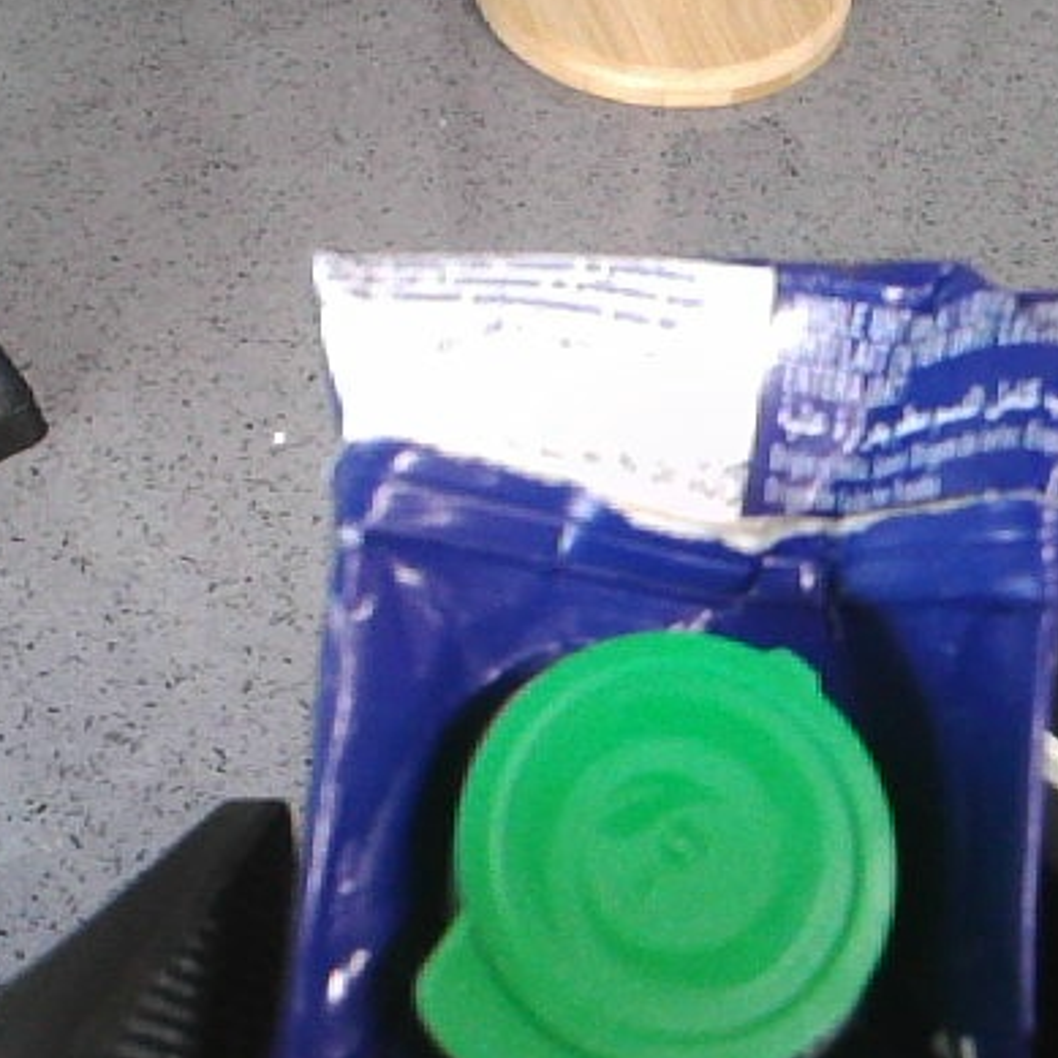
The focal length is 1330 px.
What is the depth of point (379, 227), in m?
0.406
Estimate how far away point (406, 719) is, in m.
0.093
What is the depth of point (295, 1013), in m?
0.088
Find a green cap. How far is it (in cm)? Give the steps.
Pixel: (675, 858)
Edge pixels: (457, 851), (878, 949)
Span in pixels = √((878 - 457)² + (949 - 851)²) = 432 px
Physical span ≈ 2.8 cm
Depth = focal length · physical span / span in pixels = 1330 · 2.8 / 432 = 8.6 cm
